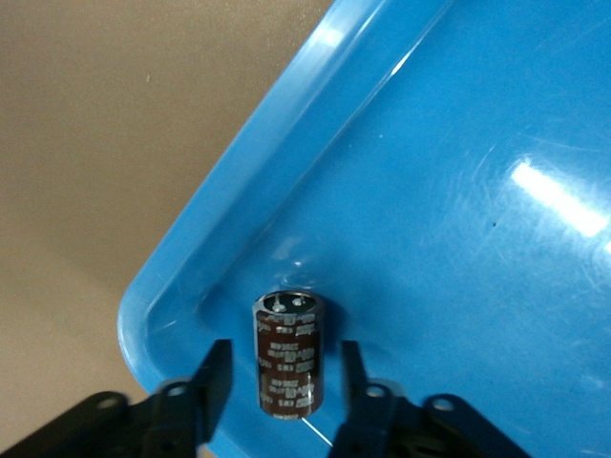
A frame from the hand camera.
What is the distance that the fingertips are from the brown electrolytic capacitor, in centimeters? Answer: 2.4 centimeters
